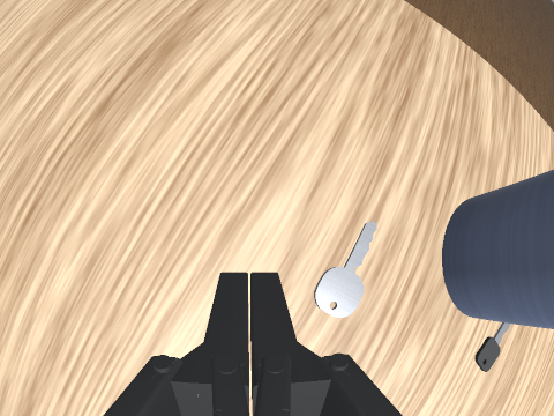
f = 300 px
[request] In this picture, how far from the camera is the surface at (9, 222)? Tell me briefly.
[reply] Roughly 0.12 meters from the viewpoint.
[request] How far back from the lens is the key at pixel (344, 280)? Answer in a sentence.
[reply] I'd say 0.14 meters.
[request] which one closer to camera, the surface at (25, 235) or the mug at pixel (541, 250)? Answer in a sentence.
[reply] It looks like the mug at pixel (541, 250) is nearer.
